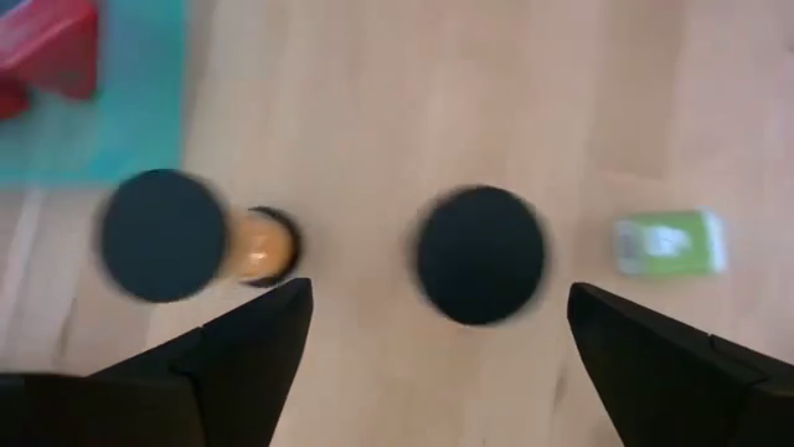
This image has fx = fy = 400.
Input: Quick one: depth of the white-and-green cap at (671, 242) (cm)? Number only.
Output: 19.2
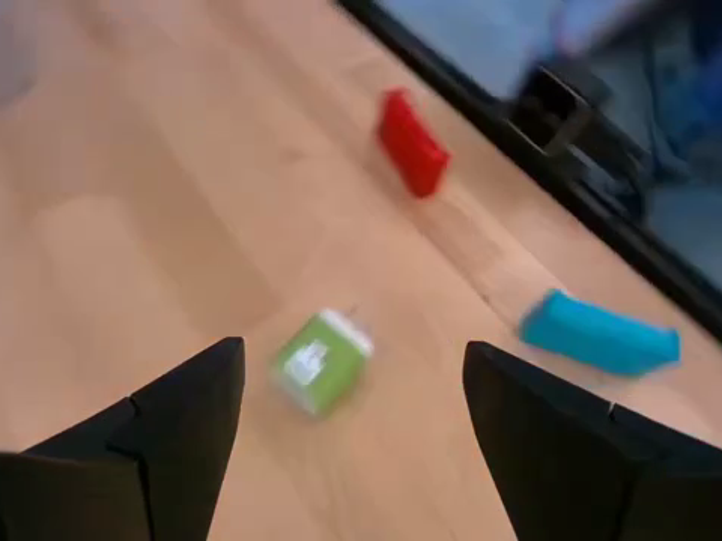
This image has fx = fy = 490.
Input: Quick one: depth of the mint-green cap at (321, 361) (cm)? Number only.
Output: 21.5
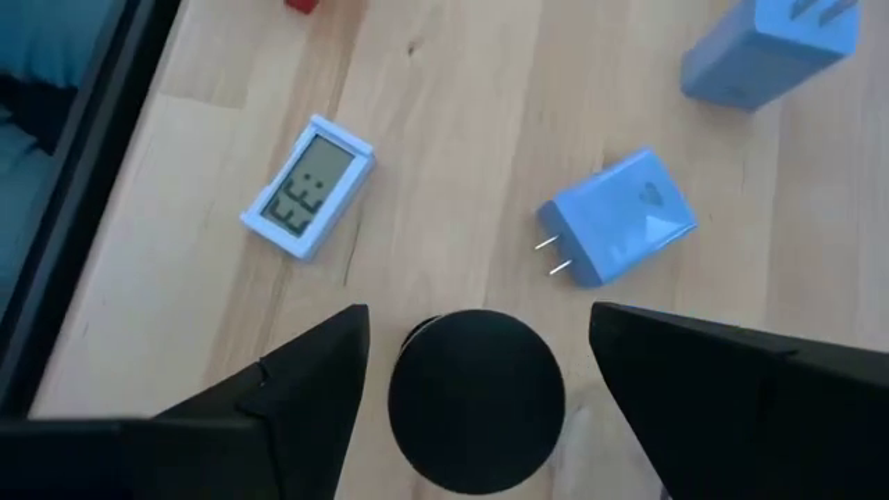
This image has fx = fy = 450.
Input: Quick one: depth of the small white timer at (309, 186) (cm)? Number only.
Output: 21.1
